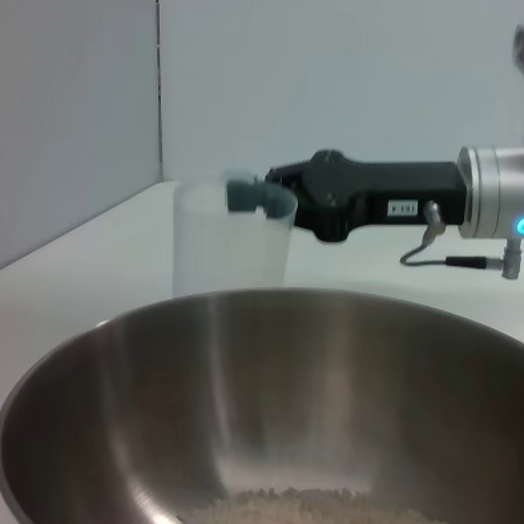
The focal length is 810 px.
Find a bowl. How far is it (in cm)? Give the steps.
Pixel: (189, 403)
Endpoints: (310, 290), (310, 488)
Apparent span = 488 - 290 = 198 px
Actual span ~ 9.5 cm
Depth = focal length * actual span / apparent span = 810 * 9.5 / 198 = 38.9 cm
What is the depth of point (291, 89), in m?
0.857
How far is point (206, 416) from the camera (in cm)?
39.3
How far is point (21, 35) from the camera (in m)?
0.653
